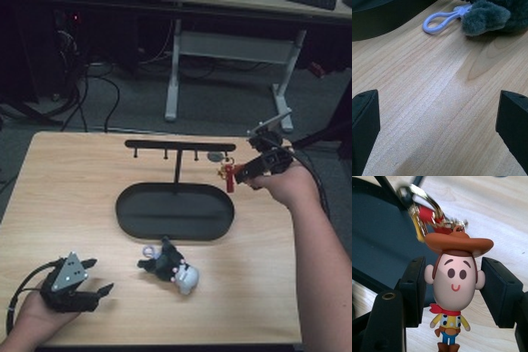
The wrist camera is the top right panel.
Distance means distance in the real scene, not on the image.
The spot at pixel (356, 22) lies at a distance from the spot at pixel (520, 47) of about 6 inches.
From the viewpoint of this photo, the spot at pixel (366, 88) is 6 inches away.
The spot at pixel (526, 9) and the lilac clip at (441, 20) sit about 3 inches from each other.
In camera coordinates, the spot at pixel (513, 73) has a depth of 7 inches.
